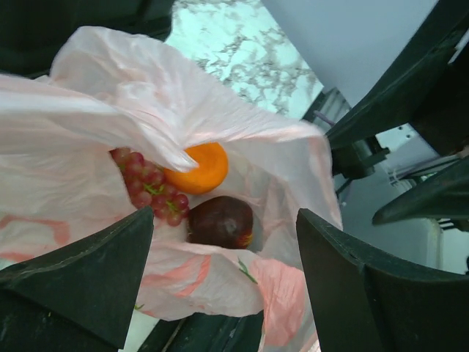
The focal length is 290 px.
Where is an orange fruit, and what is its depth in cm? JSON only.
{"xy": [206, 177], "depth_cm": 35.9}
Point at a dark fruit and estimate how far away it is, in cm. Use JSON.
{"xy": [220, 221], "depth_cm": 33.5}
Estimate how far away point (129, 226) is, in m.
0.117
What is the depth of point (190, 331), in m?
0.338
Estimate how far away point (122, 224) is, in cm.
11.7
